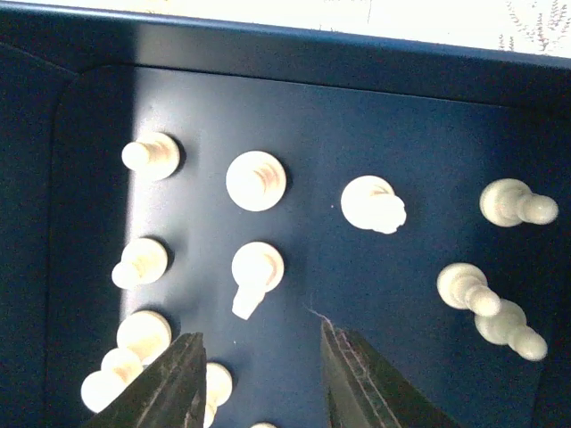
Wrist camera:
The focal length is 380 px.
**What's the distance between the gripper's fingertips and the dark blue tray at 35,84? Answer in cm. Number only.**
10.6

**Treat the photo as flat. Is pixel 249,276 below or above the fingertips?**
above

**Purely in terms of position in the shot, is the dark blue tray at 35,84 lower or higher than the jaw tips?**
higher

